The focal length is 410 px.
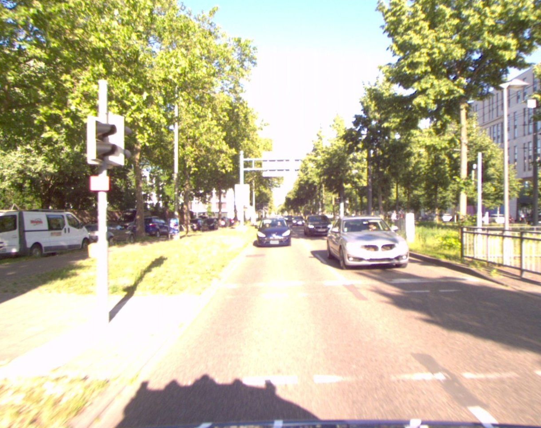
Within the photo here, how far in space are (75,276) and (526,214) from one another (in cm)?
6575

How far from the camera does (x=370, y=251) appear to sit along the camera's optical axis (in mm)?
11722

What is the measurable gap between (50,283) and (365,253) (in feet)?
27.0

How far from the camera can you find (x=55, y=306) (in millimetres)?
7693

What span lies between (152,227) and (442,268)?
858 inches

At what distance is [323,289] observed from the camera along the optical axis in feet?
29.3

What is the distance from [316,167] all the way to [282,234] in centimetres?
1368

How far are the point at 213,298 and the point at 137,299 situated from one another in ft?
4.98

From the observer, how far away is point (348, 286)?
914 centimetres

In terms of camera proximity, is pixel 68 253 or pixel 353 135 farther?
pixel 353 135

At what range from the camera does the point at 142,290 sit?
343 inches

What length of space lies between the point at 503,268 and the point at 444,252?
353cm

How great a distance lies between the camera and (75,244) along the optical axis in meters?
18.1

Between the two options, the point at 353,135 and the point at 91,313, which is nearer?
the point at 91,313

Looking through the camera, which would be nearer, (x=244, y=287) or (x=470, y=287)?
(x=470, y=287)

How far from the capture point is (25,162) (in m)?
30.9

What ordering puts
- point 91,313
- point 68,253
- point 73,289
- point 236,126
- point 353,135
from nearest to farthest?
point 91,313, point 73,289, point 68,253, point 353,135, point 236,126

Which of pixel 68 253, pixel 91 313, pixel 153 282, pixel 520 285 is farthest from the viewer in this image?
pixel 68 253

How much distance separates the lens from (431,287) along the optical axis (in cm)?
879

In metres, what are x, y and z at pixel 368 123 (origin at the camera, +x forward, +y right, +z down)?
(23.30, 5.74, -5.21)

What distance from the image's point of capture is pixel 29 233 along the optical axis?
1523cm

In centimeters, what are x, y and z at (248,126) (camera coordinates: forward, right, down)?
(4105, -210, -877)

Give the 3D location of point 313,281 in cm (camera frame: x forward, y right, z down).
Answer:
(1011, 110, 168)
